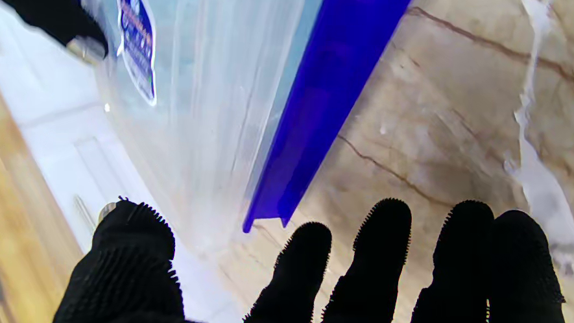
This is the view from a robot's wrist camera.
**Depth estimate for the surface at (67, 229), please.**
around 44.8 cm

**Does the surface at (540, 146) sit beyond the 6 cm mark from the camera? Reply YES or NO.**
YES

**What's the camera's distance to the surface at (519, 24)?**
around 10.5 cm

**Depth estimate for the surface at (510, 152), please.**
around 11.8 cm

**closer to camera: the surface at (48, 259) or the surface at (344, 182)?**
the surface at (344, 182)

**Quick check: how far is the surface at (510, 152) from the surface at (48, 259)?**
around 47.7 cm

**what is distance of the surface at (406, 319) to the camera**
around 18.7 cm

